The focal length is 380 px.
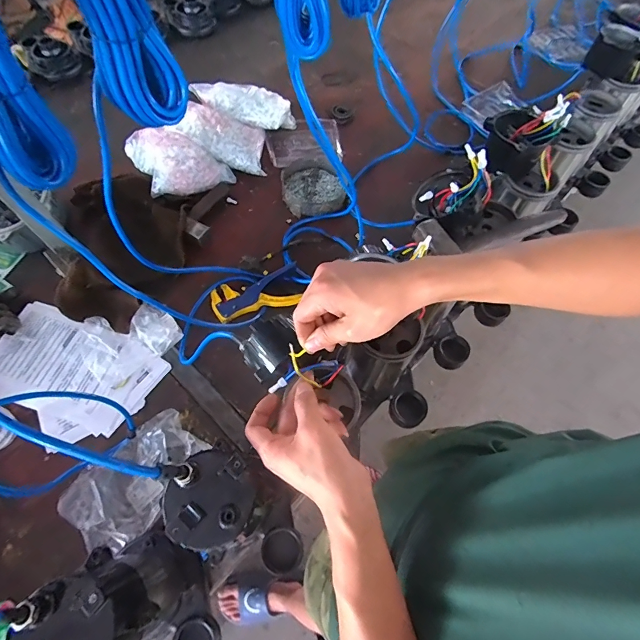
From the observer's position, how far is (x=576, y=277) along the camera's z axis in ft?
1.052

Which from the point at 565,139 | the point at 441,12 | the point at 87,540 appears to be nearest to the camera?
the point at 87,540

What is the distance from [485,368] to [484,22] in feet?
3.985

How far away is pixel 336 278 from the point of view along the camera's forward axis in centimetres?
34.5

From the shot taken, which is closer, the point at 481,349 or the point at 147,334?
the point at 147,334

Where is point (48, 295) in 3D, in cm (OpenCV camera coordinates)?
(-49.2, -4.4, 69.0)

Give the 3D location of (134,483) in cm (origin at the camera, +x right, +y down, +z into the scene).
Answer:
(-27.1, 23.8, 55.6)

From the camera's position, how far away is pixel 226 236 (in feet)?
2.635

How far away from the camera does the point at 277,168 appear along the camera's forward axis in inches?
34.34

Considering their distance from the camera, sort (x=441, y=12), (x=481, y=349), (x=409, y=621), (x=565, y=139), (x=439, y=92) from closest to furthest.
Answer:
(x=409, y=621), (x=565, y=139), (x=439, y=92), (x=441, y=12), (x=481, y=349)

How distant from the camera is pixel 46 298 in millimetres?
688

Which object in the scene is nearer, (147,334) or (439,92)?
(147,334)

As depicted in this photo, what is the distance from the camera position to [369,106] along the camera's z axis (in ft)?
3.385

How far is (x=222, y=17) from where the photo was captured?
3.838ft

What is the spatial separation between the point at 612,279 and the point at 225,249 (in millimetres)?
661

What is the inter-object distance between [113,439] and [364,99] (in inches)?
39.07

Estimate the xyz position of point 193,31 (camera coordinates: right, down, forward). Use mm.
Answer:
(-362, -825, 1089)

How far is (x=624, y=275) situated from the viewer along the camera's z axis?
0.314 metres

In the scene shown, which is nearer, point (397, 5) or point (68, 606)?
point (68, 606)

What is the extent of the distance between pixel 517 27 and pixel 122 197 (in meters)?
1.331

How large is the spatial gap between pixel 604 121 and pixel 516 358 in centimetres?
100.1

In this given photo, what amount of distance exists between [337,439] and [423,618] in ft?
0.499

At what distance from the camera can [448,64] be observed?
37.76 inches
